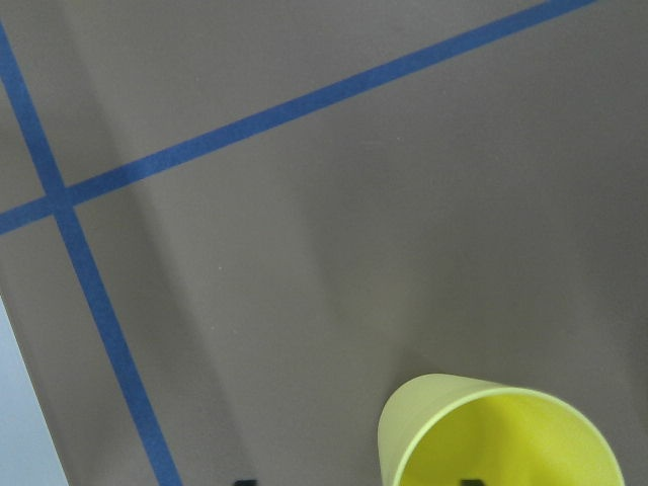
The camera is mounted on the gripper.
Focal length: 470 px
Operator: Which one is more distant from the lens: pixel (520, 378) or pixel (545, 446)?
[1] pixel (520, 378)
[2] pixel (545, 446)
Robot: 1
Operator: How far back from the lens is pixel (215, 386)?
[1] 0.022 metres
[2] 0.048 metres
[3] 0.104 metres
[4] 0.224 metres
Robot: 4
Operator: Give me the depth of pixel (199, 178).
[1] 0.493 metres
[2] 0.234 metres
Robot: 2
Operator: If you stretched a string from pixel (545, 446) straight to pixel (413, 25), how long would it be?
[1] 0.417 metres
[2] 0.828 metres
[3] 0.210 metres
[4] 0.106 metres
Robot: 3
